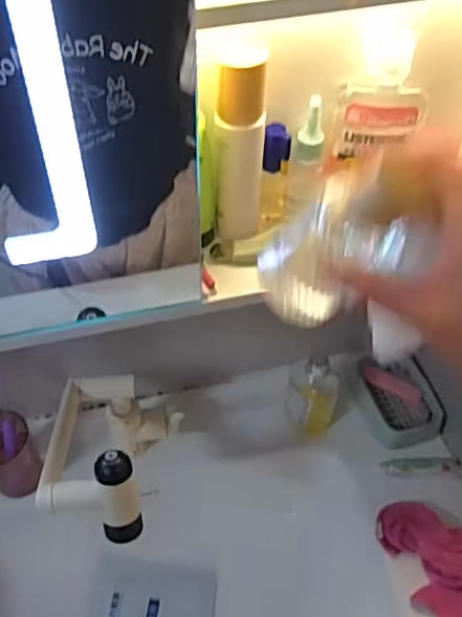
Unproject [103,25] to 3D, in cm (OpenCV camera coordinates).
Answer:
(-15.3, -33.9, 72.4)

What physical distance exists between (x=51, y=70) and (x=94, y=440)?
0.564m

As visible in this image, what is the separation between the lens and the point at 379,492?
2.741 ft

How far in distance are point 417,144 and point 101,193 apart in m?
0.461

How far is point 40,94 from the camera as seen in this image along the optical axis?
0.352m

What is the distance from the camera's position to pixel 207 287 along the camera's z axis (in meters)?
0.535

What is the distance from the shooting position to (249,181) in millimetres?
523

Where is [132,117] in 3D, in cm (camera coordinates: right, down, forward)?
(-13.0, -25.3, 80.7)

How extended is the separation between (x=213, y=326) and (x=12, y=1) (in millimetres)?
652

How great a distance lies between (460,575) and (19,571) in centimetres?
52.3

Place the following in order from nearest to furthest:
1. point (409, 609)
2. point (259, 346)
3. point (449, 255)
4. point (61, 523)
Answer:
1. point (449, 255)
2. point (409, 609)
3. point (61, 523)
4. point (259, 346)

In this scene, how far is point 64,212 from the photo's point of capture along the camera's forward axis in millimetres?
419

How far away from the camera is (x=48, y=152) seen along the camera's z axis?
38.4cm

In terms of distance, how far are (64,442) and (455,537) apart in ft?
1.481

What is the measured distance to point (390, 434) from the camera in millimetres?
825

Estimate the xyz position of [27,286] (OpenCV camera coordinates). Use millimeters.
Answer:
(-344, -37, 1027)

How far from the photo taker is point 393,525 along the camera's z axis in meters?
0.744

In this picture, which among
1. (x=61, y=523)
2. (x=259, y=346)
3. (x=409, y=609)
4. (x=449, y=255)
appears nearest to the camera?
(x=449, y=255)

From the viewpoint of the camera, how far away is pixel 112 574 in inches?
32.29

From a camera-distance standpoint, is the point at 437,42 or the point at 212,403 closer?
the point at 437,42

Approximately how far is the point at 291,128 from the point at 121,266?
20.72 inches

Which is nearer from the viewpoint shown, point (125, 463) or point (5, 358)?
point (125, 463)

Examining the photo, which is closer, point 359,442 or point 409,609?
point 409,609
